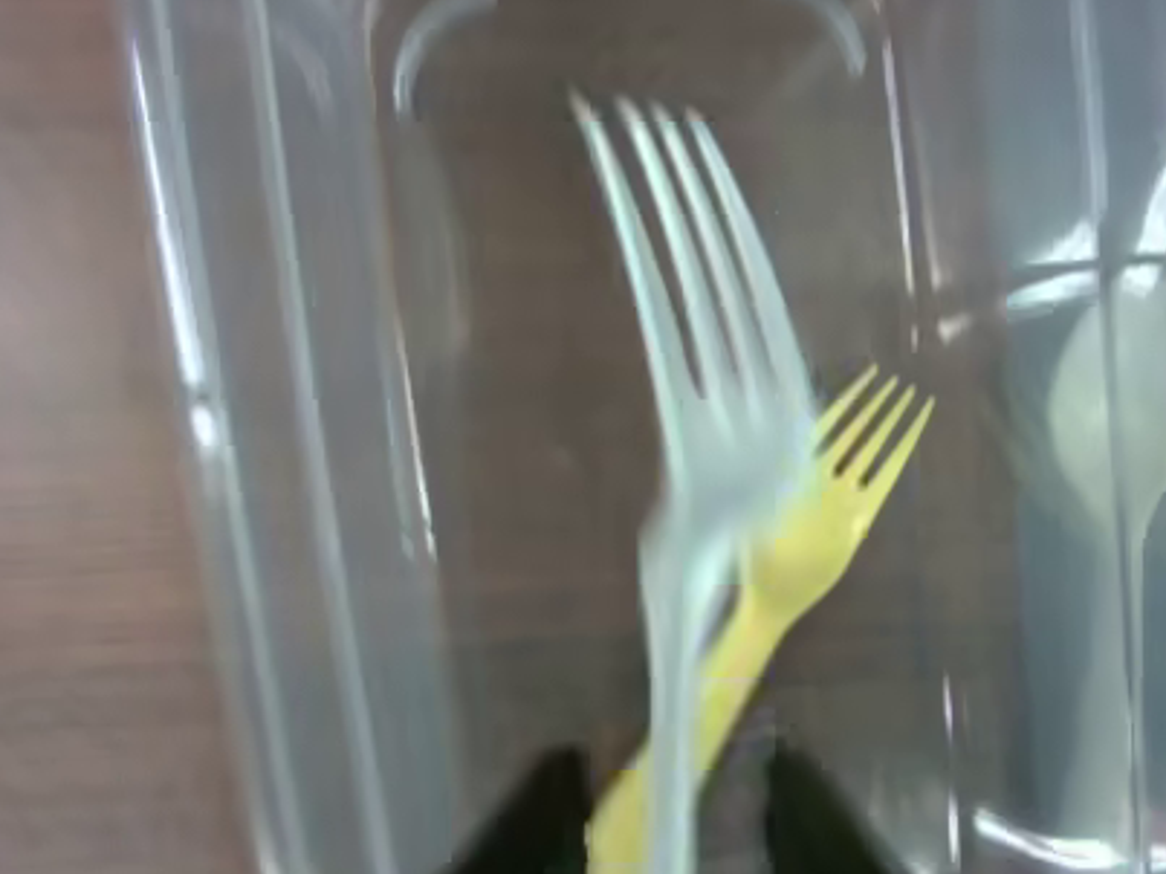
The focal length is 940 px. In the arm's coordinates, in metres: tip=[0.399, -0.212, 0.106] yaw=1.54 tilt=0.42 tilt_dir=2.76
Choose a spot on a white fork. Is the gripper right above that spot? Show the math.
White fork: at (736, 403)
Going straight down, the gripper lands at: (602, 578)
Gap right in the image ≈ 0.029 m
Gap up in the image ≈ 0.039 m
Image right, in the arm's axes = (cos(yaw), sin(yaw)) = (cos(1.54), sin(1.54)) = (0.031, 1.000)
Image up, in the arm's axes = (-sin(yaw), cos(yaw)) = (-1.000, 0.031)
Move = gap right × image right + gap up × image up = 0.029 × (0.031, 1.000) + 0.039 × (-1.000, 0.031) = (-0.038, 0.030) m
Target = tip + move = (0.399, -0.212) + (-0.038, 0.030) = (0.361, -0.182) m
Length of the move = √((-0.038)² + 0.030²) = 0.048 m
Lined up (within 0.02 m)? 0.048 ≥ 0.02, so no
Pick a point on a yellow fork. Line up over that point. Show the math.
Yellow fork: at (794, 562)
Going straight down, the gripper lands at: (602, 578)
Gap right in the image ≈ 0.041 m
Gap up in the image ≈ 0.005 m
Image right, in the arm's axes = (cos(yaw), sin(yaw)) = (cos(1.54), sin(1.54)) = (0.031, 1.000)
Image up, in the arm's axes = (-sin(yaw), cos(yaw)) = (-1.000, 0.031)
Move = gap right × image right + gap up × image up = 0.041 × (0.031, 1.000) + 0.005 × (-1.000, 0.031) = (-0.004, 0.041) m
Target = tip + move = (0.399, -0.212) + (-0.004, 0.041) = (0.395, -0.171) m
Length of the move = √((-0.004)² + 0.041²) = 0.041 m
Lined up already (within 0.02 m)? 0.041 ≥ 0.02, so no
